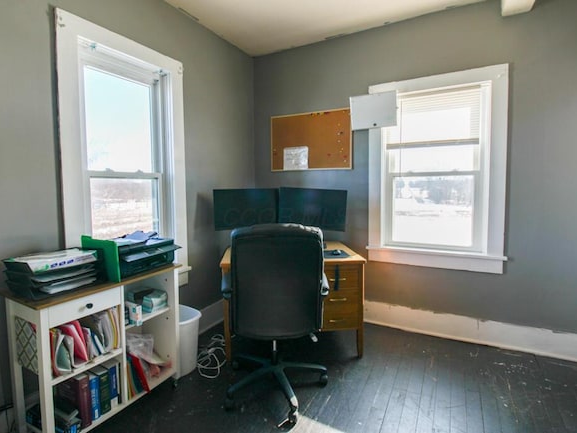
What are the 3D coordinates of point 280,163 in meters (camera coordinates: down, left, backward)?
(-0.54, 0.08, -3.25)

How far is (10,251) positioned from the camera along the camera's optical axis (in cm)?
157

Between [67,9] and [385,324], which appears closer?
[67,9]

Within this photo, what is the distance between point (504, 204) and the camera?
239cm

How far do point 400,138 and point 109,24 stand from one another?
89.6 inches

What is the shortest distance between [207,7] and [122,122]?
1.09 m

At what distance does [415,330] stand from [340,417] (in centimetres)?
130

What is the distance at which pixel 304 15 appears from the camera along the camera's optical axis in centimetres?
252

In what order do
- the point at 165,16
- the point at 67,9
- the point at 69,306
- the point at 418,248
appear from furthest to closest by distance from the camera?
the point at 418,248 → the point at 165,16 → the point at 67,9 → the point at 69,306

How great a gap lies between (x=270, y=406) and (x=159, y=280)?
40.4 inches

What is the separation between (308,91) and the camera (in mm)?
3081

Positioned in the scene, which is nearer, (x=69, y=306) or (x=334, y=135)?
(x=69, y=306)

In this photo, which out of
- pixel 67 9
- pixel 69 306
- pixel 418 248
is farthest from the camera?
pixel 418 248

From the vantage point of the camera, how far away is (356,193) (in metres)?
2.92

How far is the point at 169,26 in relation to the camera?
2.35 m

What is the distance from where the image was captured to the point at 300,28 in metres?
2.73

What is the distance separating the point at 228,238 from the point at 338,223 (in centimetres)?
109

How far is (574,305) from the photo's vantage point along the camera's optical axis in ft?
7.41

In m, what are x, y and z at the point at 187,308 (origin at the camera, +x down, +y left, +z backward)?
(0.68, 0.75, -2.34)

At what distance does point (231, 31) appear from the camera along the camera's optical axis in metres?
2.76

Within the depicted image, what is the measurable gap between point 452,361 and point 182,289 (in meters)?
2.10

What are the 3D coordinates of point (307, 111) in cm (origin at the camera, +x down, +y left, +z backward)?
(-103, -19, -309)

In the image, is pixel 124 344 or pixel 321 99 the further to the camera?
pixel 321 99
